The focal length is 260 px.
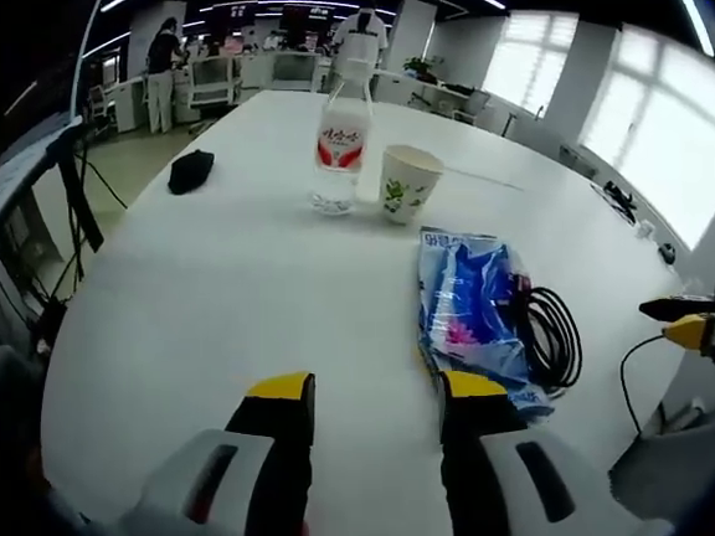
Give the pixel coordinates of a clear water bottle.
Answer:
(341, 144)

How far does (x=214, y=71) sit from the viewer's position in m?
1.639

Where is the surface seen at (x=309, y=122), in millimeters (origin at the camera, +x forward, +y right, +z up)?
(536, -117, 337)

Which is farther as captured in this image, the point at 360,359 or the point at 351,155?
the point at 351,155

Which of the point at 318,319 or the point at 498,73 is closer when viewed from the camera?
the point at 318,319

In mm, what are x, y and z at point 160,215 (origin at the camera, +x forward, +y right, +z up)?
(253, -246, 62)

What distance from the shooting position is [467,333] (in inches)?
7.70

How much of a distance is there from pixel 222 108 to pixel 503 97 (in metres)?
3.652

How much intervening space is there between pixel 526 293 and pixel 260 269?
0.867 feet

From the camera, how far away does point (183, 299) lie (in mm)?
191

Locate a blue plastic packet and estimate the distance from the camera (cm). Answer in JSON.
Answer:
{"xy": [468, 310], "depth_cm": 21.0}

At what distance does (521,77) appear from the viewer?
89.94 inches

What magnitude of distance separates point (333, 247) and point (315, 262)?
0.090 feet

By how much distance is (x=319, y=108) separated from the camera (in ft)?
2.090

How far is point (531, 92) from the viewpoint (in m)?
2.197

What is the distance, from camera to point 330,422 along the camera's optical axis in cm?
15.4

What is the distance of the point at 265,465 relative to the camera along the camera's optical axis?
0.051 m

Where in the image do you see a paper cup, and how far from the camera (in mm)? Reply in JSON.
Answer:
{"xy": [409, 184], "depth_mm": 268}

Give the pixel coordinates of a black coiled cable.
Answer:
(549,336)

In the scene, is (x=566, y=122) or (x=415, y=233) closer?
(x=415, y=233)

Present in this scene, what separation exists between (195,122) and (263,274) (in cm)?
318.2
